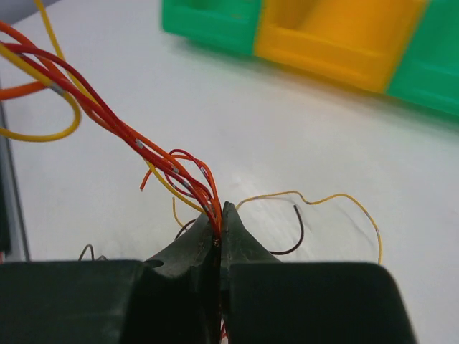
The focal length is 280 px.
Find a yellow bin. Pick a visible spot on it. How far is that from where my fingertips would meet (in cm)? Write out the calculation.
Where the fingertips would meet: pixel (220, 210), depth ≈ 14.9 cm
Yellow bin: pixel (374, 36), depth ≈ 28.3 cm
Ahead = object depth - fingertip depth = 28.3 - 14.9 = 13.4 cm
Right of the fingertips ≈ 15.0 cm
Down from the fingertips ≈ -15.9 cm
Straight-line distance = sqrt(ahead^2 + right^2 + down^2) = sqrt(13.4^2 + 15.0^2 + (-15.9)^2) = 25.6 cm
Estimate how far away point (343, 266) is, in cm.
3.3
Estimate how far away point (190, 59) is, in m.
0.321
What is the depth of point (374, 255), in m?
0.200
